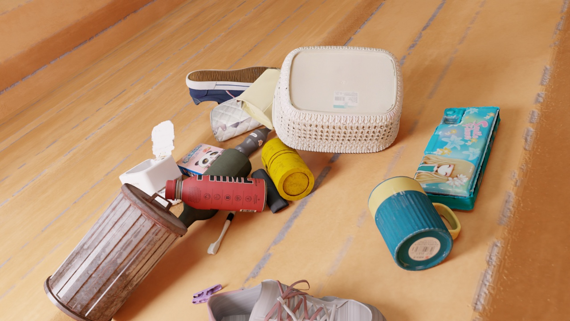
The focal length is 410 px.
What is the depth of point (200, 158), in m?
0.929
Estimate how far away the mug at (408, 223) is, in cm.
56.0
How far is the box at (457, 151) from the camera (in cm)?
66.3
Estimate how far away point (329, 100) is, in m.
0.673
